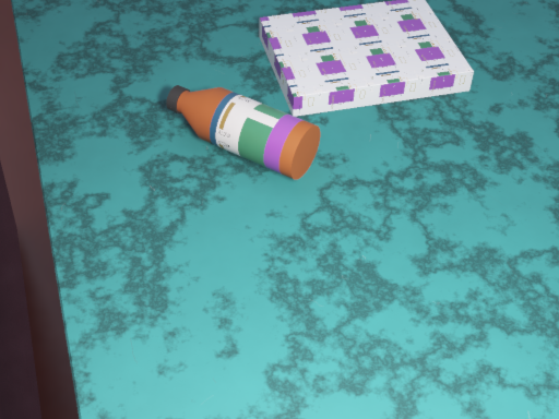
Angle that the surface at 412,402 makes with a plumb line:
90°
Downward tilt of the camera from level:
45°
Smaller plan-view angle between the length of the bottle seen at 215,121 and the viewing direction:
60°
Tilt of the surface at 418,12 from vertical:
90°
